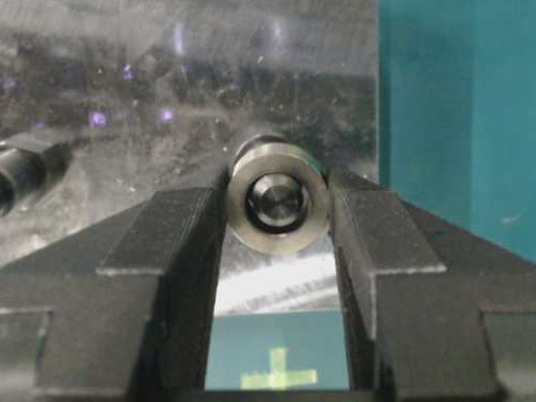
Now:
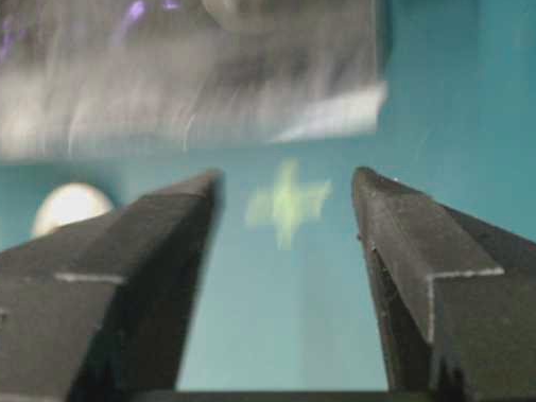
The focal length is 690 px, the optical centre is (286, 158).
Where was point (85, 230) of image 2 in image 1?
on the gripper
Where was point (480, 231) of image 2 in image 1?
on the gripper
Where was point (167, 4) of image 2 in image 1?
hidden
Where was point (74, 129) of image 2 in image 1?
hidden
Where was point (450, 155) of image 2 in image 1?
hidden
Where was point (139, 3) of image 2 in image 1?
hidden
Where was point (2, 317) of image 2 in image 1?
on the gripper
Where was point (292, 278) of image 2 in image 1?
out of view
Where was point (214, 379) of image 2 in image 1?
out of view
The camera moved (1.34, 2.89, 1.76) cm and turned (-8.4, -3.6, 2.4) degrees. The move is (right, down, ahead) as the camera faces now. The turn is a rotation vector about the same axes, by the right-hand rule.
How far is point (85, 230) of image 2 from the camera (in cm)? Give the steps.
Same point in image 1: it moves with the camera, so can't triangulate
Estimated depth: about 10.8 cm
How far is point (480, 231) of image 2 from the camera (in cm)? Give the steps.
Same point in image 1: it moves with the camera, so can't triangulate
Estimated depth: about 10.7 cm
